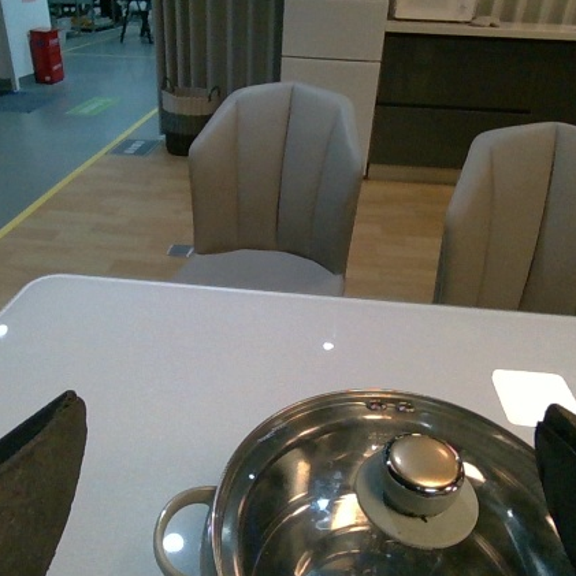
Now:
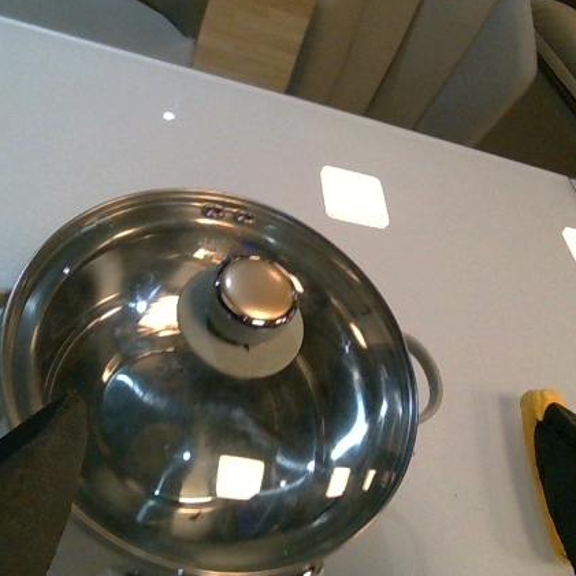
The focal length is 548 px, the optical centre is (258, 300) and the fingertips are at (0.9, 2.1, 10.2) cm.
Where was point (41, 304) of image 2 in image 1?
[239, 500]
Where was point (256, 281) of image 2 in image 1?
[421, 453]
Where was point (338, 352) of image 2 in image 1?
[518, 526]
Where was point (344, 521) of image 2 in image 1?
out of view
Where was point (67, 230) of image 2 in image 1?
[256, 434]
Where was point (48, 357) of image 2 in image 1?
[249, 546]
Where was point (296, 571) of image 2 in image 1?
out of view
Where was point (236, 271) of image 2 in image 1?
[401, 447]
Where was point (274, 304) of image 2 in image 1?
[441, 473]
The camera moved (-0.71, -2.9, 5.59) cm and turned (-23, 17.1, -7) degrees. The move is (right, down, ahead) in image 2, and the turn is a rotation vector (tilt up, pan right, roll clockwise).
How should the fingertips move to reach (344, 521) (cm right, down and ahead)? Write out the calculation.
Same point in image 1: out of view, so can't triangulate
Depth ~ 28.9 cm
Right of the camera = (x - centre x) * depth / focal length = (344 - 258) * 28.9 / 548 = 4.5 cm
Down from the camera = (y - centre y) * depth / focal length = (521 - 300) * 28.9 / 548 = 11.7 cm
Offset = (right, down, depth) - fingertips = (4.5, 11.7, 28.9) - (0.9, 2.1, 10.2) = (3.6, 9.6, 18.7) cm
Would closing now pinch that exact spot? no
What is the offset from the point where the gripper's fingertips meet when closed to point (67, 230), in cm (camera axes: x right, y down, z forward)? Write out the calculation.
Same point in image 1: (256, 434)
Lens distortion: small
With the camera's turn undone = (256, 434) rotated by (23, -17.1, 7) degrees = (83, 199)
Parallax in y = 199 - 230 = -31 px
Pixels from centre = 199 - 300 = -101 px
Depth = (focal length * move down - pixels from centre * move ahead) / parallax = (548 * (-2.9) - (-101) * 5.59) / (-31) = (-1589.2 - (-564.59)) / (-31) = -1024.61 / (-31) = 33.1 cm
Right of the camera = (x - centre x) * depth / focal length = (67 - 258) * 33.1 / 548 = -11.5 cm
Down from the camera = (y - centre y) * depth / focal length = (230 - 300) * 33.1 / 548 = -4.2 cm
Offset = (right, down, depth) - fingertips = (-11.5, -4.2, 33.1) - (0.9, 2.1, 10.2) = (-12.4, -6.3, 22.9) cm
Would closing now pinch that exact spot? no
